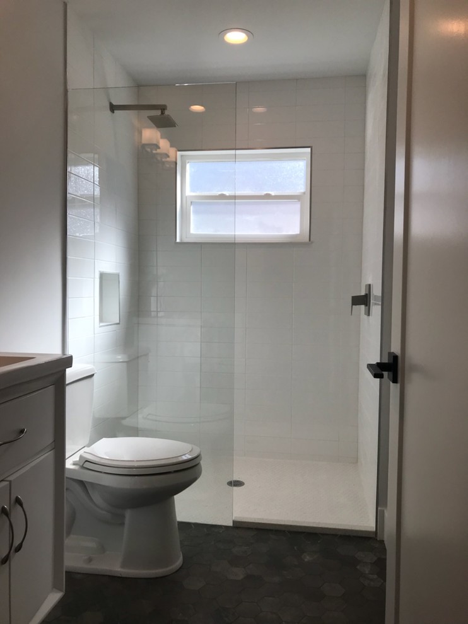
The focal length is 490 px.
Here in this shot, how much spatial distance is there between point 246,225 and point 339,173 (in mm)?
699

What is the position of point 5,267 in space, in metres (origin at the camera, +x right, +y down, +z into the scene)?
(-0.85, -0.17, 1.83)

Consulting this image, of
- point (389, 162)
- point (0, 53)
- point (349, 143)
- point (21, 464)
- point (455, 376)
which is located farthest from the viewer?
point (349, 143)

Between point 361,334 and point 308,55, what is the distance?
170cm

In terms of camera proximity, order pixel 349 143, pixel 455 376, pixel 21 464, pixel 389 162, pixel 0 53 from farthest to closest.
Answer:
pixel 349 143 → pixel 389 162 → pixel 0 53 → pixel 21 464 → pixel 455 376

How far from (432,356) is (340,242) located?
236 cm

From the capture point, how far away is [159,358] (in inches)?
95.7

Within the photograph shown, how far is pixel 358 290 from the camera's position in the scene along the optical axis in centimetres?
322

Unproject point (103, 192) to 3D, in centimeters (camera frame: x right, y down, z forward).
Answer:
(-65, -59, 243)

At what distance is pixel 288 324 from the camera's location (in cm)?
331

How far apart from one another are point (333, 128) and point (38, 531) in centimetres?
284

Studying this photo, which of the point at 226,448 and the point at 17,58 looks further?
the point at 226,448

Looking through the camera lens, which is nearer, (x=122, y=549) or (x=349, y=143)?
(x=122, y=549)

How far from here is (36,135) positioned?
2.05m

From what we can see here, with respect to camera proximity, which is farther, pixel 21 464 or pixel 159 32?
pixel 159 32

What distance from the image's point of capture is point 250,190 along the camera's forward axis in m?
3.42

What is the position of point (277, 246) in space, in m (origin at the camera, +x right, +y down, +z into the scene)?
(0.29, -0.44, 3.30)

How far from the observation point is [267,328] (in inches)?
132

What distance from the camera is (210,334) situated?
239 centimetres

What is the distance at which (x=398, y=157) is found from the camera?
1.28 m

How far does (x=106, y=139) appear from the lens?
94.9 inches

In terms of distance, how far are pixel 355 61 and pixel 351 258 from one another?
1.18 metres

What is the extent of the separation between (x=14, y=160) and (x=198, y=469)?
144 cm
